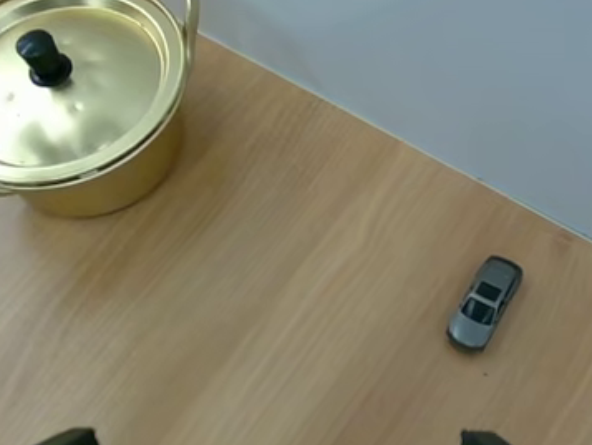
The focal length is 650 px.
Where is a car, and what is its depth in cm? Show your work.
Location: (483, 301)
Endpoints: (461, 347), (507, 259)
Apparent span = √((507 − 461)² + (347 − 259)²) = 99 px
Physical span ≈ 6.4 cm
Distance = focal length × physical span ÷ apparent span = 650 × 6.4 ÷ 99 = 42.0 cm
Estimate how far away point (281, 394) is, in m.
0.397
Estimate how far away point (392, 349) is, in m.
0.408
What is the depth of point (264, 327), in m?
0.416
